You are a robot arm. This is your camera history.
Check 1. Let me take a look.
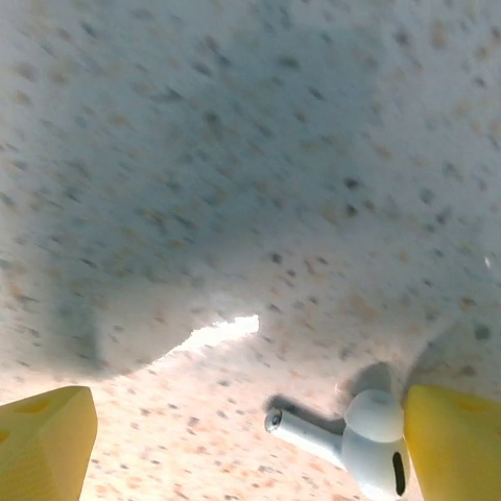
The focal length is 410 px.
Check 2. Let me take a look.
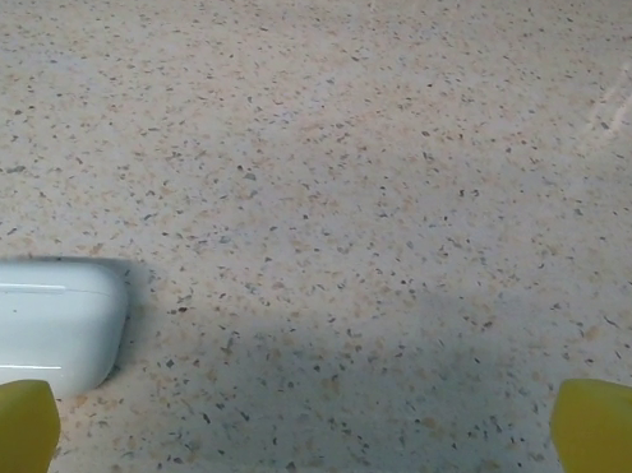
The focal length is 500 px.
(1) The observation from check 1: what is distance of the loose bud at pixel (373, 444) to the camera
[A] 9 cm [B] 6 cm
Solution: A
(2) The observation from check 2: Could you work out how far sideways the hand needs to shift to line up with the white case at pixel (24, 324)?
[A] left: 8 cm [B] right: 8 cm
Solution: A
